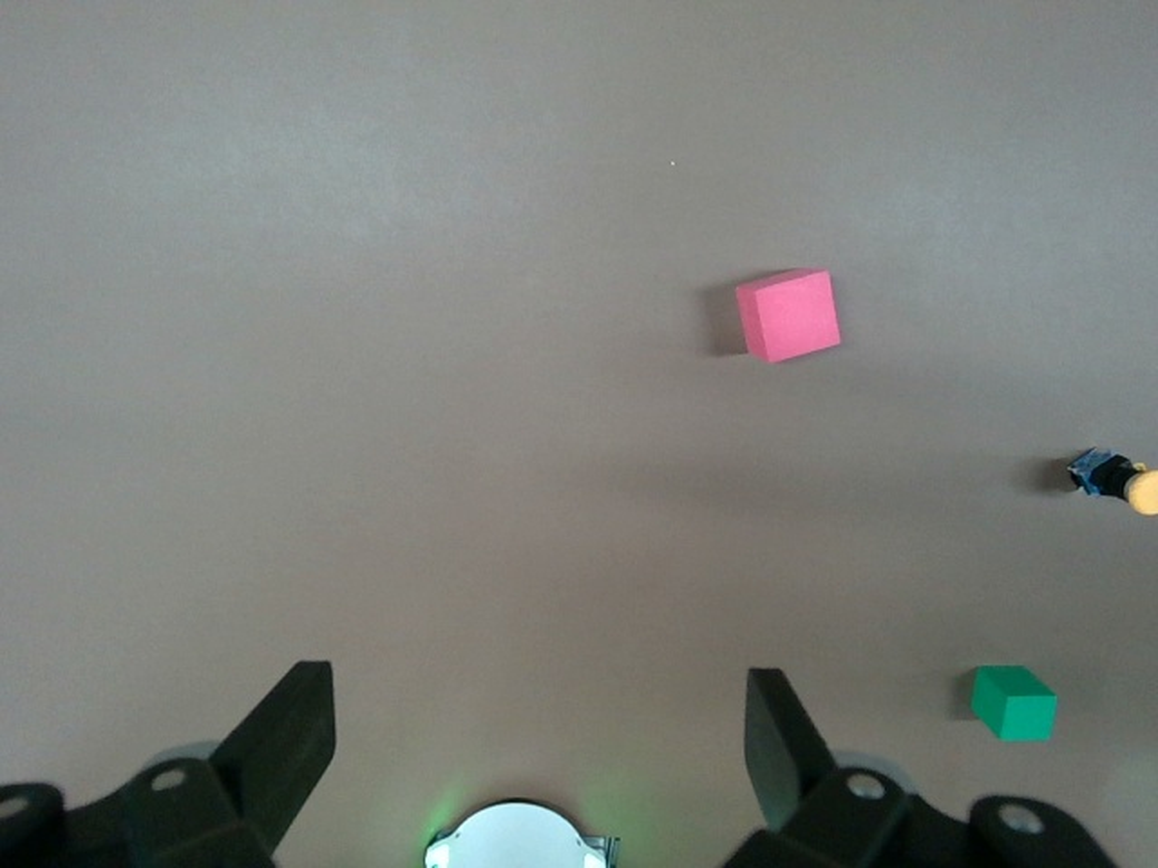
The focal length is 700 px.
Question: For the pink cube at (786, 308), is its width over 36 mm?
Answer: yes

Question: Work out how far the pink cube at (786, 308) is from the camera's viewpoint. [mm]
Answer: around 544 mm

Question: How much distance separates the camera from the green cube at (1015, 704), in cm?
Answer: around 66.3 cm

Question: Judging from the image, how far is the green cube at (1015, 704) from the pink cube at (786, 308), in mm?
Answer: around 453 mm

